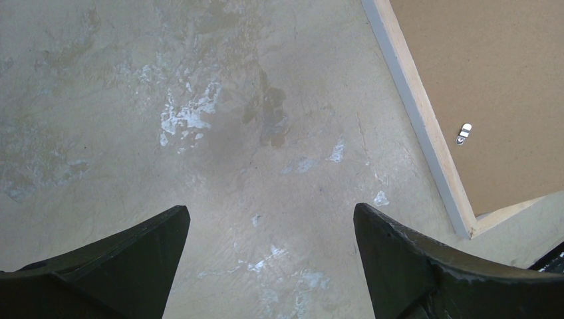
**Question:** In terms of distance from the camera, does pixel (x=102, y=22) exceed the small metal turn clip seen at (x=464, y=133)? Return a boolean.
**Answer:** false

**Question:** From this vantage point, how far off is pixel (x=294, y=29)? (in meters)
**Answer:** Roughly 0.272 m.

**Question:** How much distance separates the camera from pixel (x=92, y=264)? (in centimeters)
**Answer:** 7.3 cm from the camera.

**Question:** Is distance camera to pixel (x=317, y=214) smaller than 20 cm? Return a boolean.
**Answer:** false

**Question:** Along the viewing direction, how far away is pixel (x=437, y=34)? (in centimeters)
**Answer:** I'd estimate 29.2 cm.

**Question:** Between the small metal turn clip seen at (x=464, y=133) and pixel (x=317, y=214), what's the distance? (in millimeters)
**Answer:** My estimate is 182 mm.

